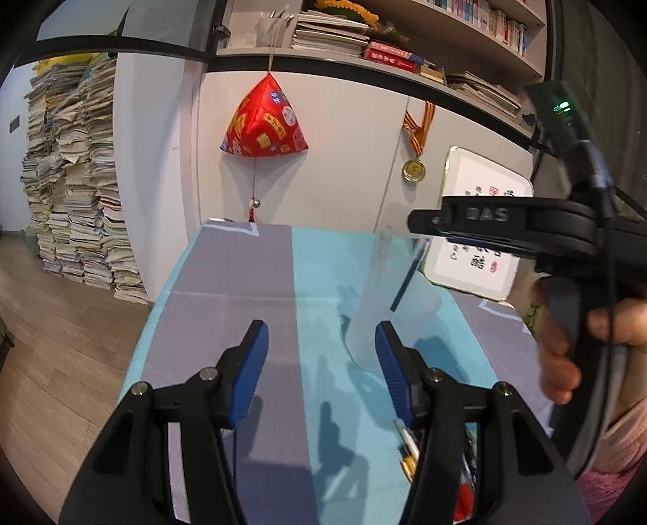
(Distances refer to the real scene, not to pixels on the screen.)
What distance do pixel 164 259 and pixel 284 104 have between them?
0.570m

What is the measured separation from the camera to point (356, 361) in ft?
0.816

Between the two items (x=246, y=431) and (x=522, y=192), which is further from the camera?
(x=522, y=192)

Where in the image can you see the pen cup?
(368, 337)

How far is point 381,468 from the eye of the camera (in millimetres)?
158

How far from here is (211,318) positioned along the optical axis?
0.263 metres

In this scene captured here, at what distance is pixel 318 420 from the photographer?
193mm

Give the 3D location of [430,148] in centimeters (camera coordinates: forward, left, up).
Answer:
(57.8, -28.7, 31.3)

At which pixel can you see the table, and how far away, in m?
[259,283], 0.326 m

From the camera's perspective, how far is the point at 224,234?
408 mm

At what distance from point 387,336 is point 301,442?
0.495 feet

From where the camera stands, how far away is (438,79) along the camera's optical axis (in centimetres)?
51.8

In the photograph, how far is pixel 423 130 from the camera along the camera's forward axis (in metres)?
0.539

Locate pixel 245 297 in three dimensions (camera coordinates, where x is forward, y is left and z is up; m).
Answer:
(0.301, 0.101, -0.043)

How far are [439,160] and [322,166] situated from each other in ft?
1.085

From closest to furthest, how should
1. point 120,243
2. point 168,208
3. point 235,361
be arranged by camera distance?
point 235,361 < point 168,208 < point 120,243

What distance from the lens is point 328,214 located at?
685 mm

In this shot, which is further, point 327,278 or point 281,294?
point 327,278

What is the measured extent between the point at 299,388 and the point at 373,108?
23.62 inches
